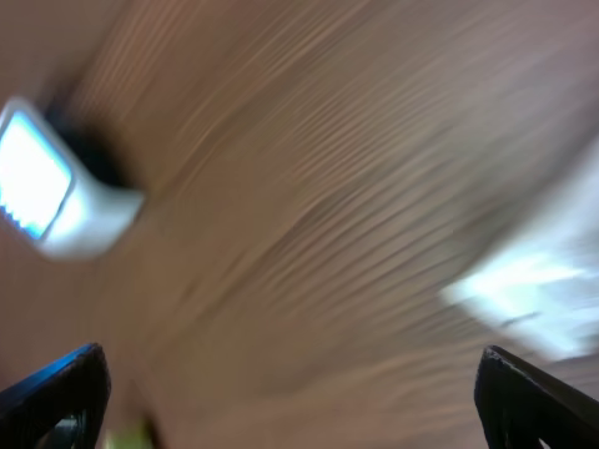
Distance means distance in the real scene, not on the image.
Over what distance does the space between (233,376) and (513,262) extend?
9.86 inches

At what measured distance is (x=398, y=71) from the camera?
0.249 meters

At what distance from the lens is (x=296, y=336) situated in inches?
12.59

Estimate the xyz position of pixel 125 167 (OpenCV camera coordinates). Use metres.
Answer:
(-0.173, -0.056, 0.397)

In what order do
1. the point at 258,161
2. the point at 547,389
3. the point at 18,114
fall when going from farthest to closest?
the point at 18,114
the point at 258,161
the point at 547,389

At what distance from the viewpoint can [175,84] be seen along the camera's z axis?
0.347 m

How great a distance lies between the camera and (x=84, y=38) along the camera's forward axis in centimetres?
39.8

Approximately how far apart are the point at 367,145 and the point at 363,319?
12.1cm

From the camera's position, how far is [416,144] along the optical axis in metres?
0.250

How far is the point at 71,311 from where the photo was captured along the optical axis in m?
0.493

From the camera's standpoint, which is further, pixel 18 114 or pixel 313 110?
pixel 18 114

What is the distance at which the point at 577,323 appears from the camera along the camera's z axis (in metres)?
0.221

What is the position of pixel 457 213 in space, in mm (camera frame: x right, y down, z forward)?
(94, -6, 244)

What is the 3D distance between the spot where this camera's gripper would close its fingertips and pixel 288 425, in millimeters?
277

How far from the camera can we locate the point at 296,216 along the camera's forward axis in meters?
0.303

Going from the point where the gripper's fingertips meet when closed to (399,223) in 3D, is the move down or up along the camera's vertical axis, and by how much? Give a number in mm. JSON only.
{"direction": "up", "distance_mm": 35}

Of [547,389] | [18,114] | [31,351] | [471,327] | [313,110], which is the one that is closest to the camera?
[547,389]

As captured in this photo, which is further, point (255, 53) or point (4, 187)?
point (4, 187)

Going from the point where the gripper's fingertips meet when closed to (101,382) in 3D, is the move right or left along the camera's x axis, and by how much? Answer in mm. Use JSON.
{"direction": "left", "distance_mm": 44}

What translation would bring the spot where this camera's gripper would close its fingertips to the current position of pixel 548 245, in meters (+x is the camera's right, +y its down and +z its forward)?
(0.137, -0.023, 0.127)

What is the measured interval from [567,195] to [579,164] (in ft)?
0.055

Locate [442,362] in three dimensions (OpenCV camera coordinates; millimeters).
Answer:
(92, 89, 262)

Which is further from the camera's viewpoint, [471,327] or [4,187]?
[4,187]

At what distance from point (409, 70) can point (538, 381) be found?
21.1cm

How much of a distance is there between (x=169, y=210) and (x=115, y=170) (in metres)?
0.083

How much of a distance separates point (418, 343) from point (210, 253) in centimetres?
18.7

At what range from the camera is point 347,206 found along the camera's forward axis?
281 millimetres
